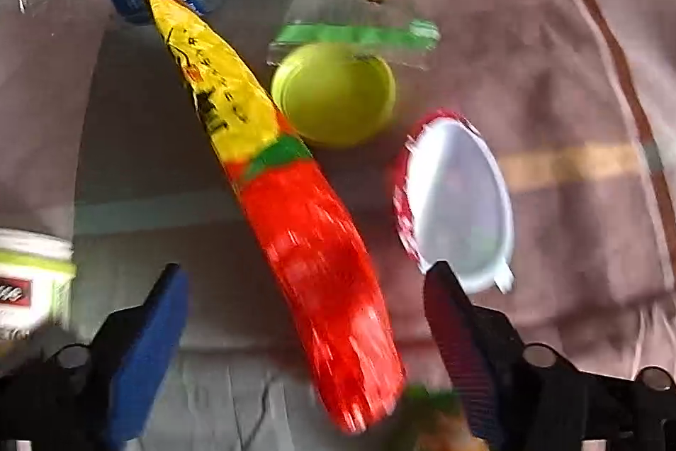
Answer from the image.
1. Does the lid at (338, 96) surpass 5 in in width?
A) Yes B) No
B)
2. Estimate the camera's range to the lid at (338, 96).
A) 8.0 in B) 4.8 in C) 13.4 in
A)
